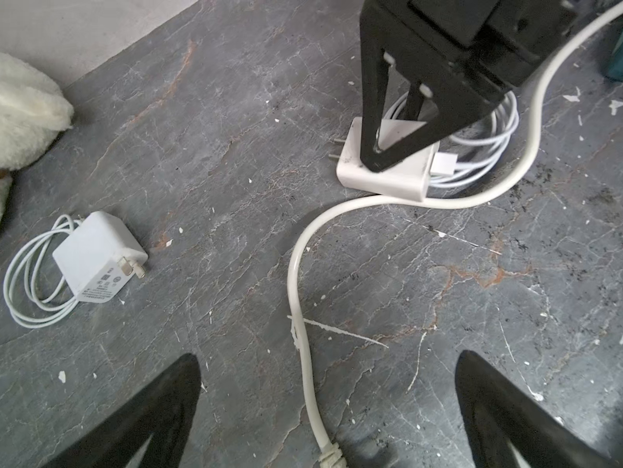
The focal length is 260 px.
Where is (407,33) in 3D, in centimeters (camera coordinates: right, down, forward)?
(4.0, -7.8, 10.3)

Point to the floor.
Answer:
[520, 283]

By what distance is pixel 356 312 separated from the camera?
17.5 cm

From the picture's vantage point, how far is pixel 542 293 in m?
0.14

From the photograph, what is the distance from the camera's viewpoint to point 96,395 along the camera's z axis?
22.0 cm

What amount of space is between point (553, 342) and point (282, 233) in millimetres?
179

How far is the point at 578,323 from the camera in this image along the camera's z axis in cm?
13.7

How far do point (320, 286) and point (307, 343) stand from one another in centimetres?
3.6

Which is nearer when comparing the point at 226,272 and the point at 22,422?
the point at 226,272

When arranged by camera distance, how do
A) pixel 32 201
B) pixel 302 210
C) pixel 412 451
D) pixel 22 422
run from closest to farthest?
pixel 412 451 → pixel 302 210 → pixel 22 422 → pixel 32 201

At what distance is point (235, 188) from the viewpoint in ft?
0.76

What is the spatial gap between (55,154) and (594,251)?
50.2 centimetres

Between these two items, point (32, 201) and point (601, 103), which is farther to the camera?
point (32, 201)

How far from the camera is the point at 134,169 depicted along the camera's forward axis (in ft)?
0.90

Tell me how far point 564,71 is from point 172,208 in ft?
1.07

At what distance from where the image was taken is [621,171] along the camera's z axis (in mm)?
147

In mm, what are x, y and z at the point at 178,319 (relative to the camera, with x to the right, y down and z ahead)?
(-103, 61, 215)

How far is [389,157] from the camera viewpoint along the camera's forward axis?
151 mm
